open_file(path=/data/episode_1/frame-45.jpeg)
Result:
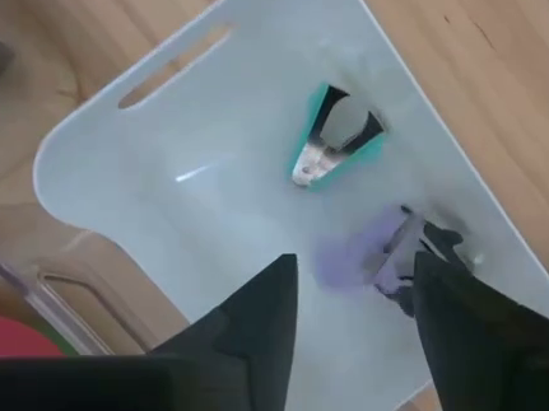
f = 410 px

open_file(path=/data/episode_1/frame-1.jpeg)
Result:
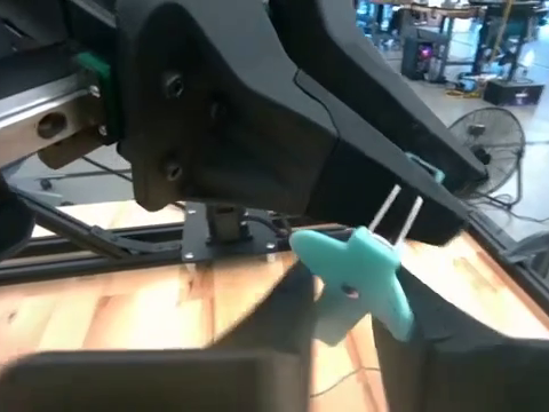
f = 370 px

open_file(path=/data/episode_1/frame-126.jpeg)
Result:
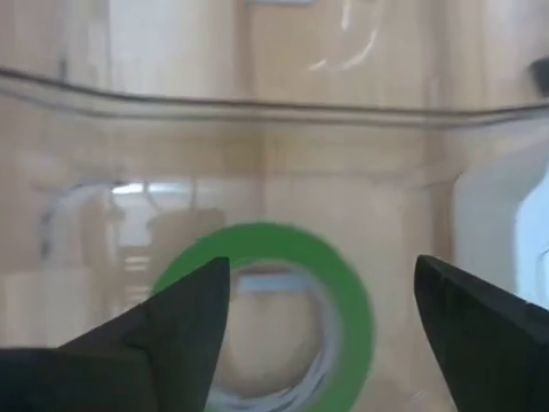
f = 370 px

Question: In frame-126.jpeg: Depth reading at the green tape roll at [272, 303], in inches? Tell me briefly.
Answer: Maybe 8.5 inches.

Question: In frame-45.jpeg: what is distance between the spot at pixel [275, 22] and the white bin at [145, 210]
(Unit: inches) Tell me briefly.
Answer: Close to 4.4 inches.

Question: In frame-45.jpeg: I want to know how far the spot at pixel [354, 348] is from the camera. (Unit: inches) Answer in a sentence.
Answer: The depth is 9.8 inches.

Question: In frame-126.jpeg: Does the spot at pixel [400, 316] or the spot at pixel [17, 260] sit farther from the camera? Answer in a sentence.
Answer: It would be the spot at pixel [400, 316].

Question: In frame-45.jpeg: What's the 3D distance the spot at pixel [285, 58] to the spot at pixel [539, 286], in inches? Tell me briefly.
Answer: Close to 6.7 inches.

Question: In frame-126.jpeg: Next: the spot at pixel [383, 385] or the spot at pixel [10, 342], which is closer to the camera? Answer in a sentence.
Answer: It's the spot at pixel [10, 342].

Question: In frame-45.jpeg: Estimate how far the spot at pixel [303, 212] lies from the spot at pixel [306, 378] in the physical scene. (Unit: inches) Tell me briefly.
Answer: About 4.0 inches.

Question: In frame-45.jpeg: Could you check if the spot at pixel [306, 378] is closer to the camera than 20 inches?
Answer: Yep.

